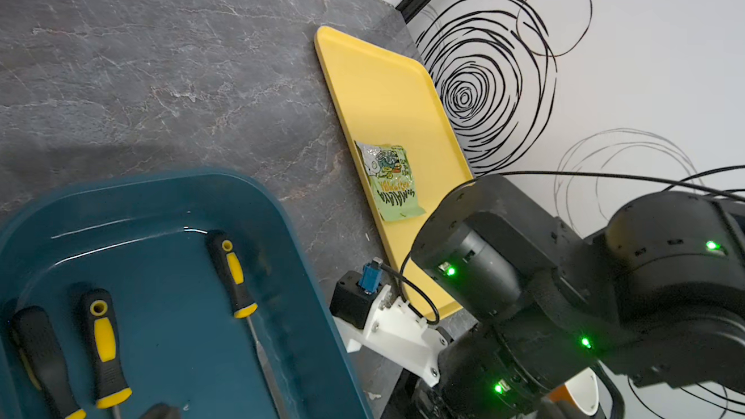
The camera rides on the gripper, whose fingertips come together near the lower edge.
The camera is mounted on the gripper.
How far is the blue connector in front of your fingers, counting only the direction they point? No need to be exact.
165 millimeters
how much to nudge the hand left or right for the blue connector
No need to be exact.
10 millimeters right
